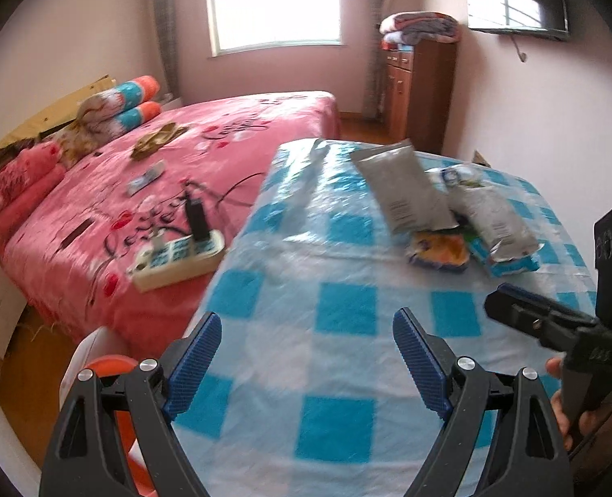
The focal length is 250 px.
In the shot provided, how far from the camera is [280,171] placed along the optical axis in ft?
1.310

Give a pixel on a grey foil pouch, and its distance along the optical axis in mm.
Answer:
(404, 184), 278 mm

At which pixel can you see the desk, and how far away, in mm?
(310, 306), 225 mm

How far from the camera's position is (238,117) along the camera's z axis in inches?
41.32

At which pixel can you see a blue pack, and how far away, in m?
(509,266), 0.216 m

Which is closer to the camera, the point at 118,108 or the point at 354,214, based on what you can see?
the point at 354,214

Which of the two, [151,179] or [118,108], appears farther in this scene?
[118,108]

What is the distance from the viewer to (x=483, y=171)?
0.427m

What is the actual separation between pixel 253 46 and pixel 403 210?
2834mm

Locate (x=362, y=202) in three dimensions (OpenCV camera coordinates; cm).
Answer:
(7.8, -6.3, 33.5)

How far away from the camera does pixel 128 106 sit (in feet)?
4.337

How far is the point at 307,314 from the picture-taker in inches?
8.59

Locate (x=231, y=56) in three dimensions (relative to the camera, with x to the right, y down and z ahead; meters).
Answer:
(-0.823, -2.111, 2.044)

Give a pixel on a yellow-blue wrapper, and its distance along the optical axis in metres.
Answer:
(436,251), 0.254 metres

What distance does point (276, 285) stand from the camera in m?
0.241

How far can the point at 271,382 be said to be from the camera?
0.175 m

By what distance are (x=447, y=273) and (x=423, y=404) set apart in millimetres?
148

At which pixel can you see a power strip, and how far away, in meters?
[176,258], 0.371 meters

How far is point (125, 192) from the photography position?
655 millimetres

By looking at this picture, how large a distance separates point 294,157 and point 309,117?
66.4cm

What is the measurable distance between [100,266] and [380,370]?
22.30 inches
